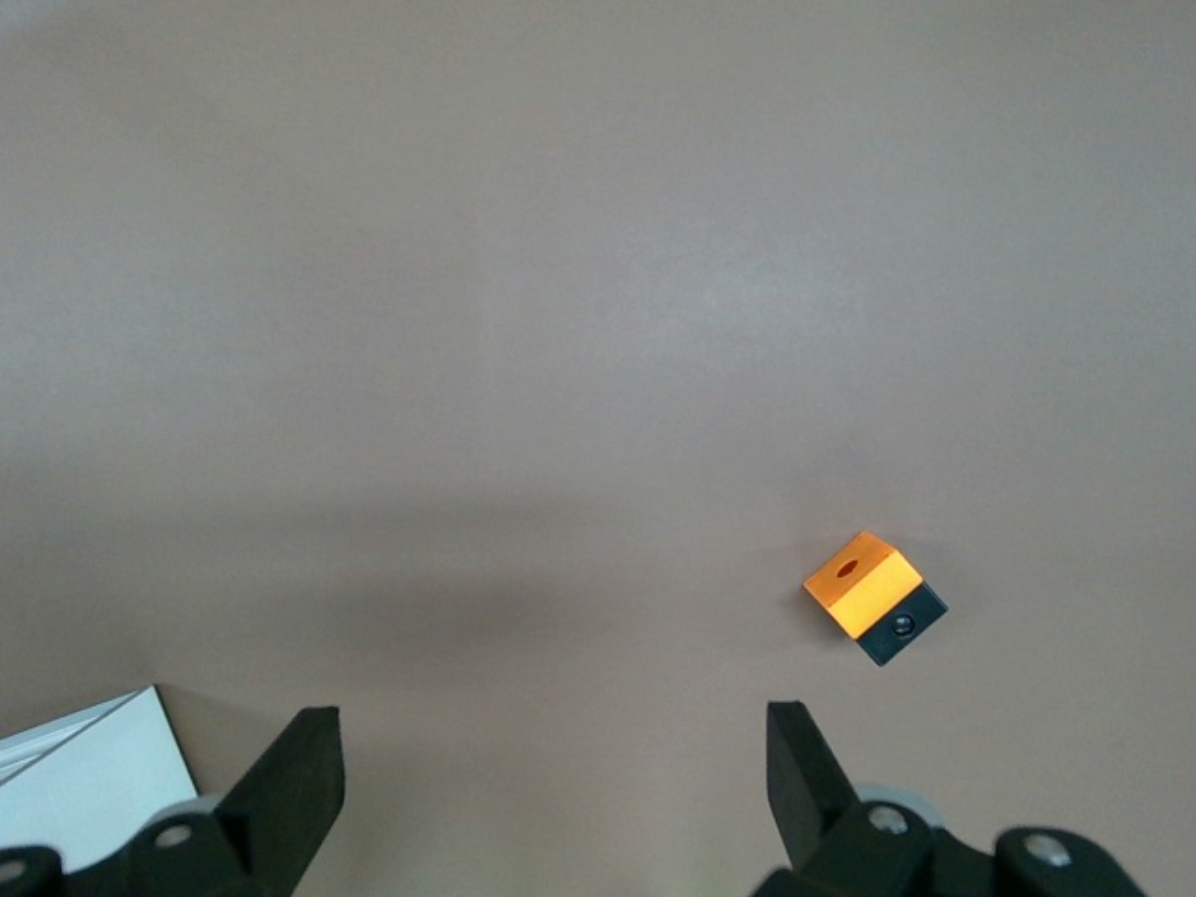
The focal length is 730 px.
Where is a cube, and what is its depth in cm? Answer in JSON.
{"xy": [873, 593], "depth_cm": 56.0}
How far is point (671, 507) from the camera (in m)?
0.63
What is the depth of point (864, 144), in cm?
60.1
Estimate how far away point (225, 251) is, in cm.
61.4
